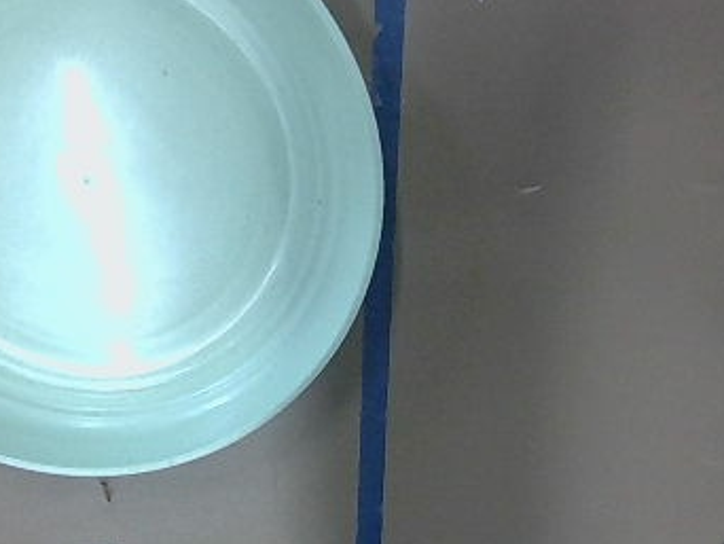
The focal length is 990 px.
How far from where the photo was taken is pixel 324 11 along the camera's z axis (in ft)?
0.976

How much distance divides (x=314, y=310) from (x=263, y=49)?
85 mm

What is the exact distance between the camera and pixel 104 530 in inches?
14.88

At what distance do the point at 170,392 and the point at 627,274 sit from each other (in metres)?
0.166

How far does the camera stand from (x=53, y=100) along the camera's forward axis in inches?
12.66

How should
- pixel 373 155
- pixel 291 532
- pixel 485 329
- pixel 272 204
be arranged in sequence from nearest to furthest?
pixel 373 155 → pixel 272 204 → pixel 485 329 → pixel 291 532

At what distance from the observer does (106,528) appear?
37.8cm

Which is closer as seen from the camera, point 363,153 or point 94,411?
point 363,153

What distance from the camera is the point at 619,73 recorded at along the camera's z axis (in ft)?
1.085

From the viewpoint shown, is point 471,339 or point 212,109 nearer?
point 212,109

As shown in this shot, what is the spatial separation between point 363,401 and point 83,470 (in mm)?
102

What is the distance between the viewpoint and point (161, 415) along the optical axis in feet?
1.127

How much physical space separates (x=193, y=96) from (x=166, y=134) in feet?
0.051

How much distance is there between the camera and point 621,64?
0.330 metres

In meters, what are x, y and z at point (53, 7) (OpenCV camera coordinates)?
(-0.096, -0.082, 0.313)

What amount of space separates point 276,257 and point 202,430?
66mm

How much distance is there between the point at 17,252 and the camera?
335mm

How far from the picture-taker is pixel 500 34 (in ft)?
1.069

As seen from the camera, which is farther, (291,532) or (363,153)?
(291,532)

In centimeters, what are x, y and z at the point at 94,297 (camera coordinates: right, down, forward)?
(-9.2, 0.9, 34.0)

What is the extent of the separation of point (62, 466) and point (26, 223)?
0.276 ft

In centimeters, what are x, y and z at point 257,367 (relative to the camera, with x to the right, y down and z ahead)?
(-3.6, 3.3, 33.9)

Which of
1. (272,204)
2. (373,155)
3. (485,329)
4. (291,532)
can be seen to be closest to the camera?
(373,155)
